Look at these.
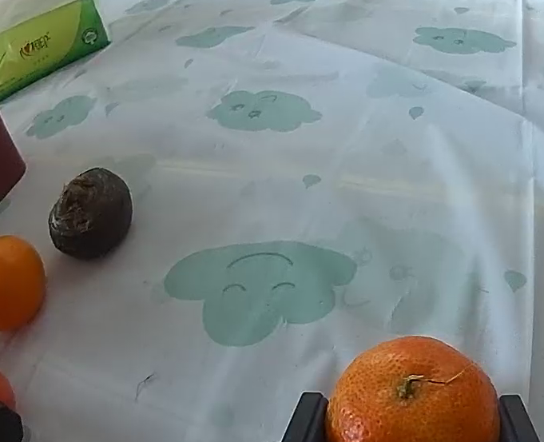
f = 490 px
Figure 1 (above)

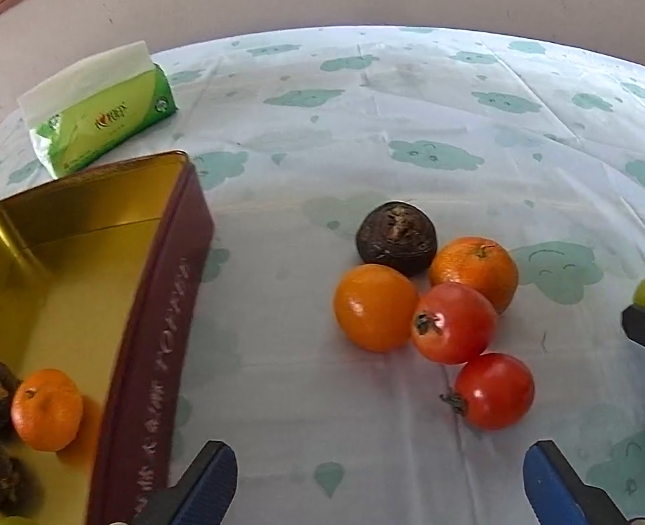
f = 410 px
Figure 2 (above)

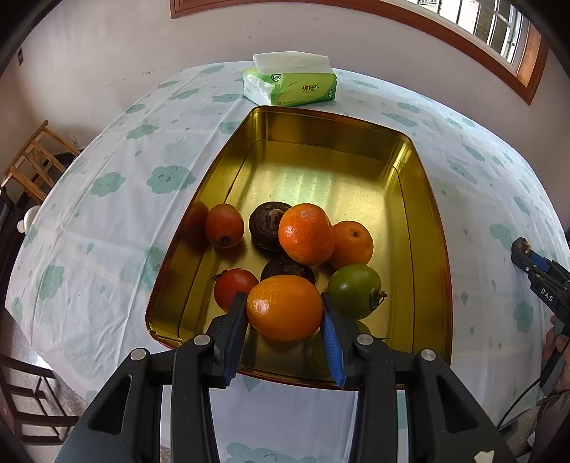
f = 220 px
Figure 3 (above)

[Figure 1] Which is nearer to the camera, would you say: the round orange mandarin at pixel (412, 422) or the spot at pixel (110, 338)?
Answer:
round orange mandarin at pixel (412, 422)
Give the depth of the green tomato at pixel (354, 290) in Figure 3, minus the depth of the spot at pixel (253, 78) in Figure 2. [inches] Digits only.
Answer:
-11
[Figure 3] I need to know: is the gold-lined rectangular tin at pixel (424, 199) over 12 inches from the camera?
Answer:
no
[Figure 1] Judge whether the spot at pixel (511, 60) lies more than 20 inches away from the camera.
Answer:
no
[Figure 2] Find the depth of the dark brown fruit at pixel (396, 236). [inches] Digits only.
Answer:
8
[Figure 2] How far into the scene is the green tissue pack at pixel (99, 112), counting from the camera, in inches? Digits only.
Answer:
12
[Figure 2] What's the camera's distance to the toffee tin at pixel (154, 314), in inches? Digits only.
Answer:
6
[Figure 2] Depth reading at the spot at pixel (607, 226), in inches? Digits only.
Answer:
9
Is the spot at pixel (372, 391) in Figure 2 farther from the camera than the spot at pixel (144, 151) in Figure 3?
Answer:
no
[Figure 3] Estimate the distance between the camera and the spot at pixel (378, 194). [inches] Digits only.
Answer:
8
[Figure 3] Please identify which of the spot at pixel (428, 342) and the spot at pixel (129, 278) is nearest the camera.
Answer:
spot at pixel (428, 342)
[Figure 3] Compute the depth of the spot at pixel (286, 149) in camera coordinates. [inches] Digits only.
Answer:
9
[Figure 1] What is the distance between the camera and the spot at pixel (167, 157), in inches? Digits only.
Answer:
10
